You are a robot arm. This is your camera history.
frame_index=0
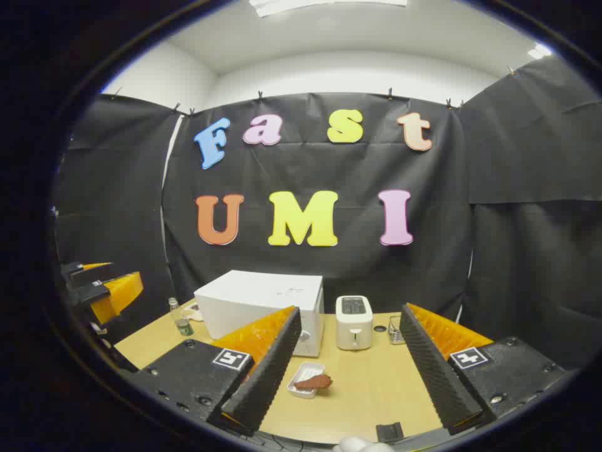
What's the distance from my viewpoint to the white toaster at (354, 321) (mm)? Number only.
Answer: 565
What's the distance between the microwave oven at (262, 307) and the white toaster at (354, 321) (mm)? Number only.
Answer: 301
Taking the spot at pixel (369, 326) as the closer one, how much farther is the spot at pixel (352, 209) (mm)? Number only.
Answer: 418
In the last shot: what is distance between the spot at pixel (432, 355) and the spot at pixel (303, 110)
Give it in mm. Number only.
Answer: 1293
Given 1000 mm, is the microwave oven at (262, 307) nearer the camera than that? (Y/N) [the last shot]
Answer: Y
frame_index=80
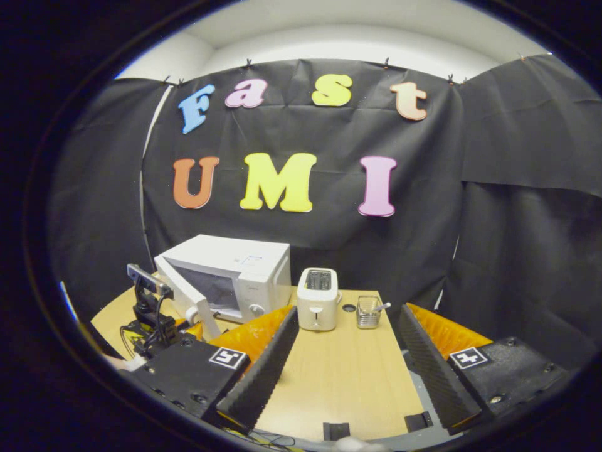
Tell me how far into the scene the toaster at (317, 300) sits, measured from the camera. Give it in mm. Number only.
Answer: 558
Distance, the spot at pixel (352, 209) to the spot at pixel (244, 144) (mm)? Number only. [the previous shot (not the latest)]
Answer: 781
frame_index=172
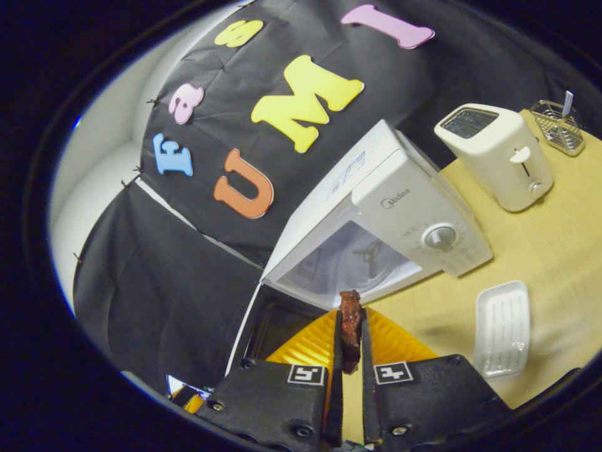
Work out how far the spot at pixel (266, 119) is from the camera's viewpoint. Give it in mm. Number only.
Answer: 655
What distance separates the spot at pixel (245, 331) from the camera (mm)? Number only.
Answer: 334
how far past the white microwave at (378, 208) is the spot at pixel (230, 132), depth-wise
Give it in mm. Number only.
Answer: 529
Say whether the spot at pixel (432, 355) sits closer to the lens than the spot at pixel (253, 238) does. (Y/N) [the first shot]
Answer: Y
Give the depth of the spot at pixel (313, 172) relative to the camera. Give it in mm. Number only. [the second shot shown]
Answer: 915
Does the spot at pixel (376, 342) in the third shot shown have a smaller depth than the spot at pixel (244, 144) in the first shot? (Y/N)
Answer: Y
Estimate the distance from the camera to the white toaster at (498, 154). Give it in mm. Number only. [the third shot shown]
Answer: 156
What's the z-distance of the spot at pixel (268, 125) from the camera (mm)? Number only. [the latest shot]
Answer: 667
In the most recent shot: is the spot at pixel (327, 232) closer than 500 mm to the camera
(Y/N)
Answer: Y
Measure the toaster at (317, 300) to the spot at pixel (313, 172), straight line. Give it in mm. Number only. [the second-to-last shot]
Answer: 645
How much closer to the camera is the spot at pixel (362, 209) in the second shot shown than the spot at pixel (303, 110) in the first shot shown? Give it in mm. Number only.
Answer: 139
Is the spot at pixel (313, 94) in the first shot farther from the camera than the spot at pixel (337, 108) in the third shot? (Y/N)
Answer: Y
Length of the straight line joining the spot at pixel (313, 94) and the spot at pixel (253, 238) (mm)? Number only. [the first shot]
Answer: 1064
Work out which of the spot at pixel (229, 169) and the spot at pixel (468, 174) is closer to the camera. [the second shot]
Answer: spot at pixel (468, 174)
